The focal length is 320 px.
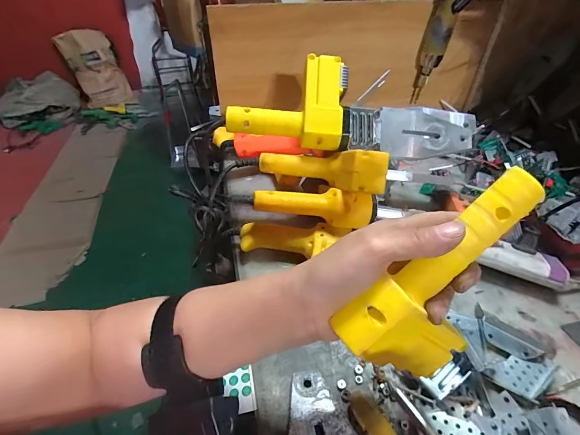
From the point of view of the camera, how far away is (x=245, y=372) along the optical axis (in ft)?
1.107

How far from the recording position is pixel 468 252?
7.74 inches

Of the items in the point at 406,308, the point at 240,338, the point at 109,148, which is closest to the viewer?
the point at 406,308

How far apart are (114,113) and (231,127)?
2314 millimetres

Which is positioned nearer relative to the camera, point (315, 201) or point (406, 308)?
point (406, 308)

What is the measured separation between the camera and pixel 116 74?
2359 mm

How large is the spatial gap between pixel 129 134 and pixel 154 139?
0.285 m

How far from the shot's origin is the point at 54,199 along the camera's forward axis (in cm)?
169.8

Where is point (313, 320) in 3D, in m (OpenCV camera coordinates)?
(0.015, 0.068, 0.209)

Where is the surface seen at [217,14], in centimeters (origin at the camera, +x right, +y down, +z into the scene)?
(-11.3, -31.6, 49.2)

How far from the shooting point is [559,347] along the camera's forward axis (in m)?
0.353

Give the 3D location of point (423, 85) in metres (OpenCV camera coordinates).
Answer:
(0.271, -0.269, 0.642)

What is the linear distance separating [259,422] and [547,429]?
252mm

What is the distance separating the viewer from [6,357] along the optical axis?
0.206 meters

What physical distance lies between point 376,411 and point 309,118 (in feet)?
1.086

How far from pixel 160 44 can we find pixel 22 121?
105.8cm

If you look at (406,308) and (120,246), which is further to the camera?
(120,246)

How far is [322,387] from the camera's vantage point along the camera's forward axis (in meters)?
0.309

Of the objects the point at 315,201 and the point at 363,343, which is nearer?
the point at 363,343

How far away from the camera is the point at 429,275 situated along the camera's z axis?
0.202 meters

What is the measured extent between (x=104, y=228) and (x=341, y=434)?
168.9cm

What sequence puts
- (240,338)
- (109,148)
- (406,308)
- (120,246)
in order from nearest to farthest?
(406,308) < (240,338) < (120,246) < (109,148)

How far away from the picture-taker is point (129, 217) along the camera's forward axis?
1650mm
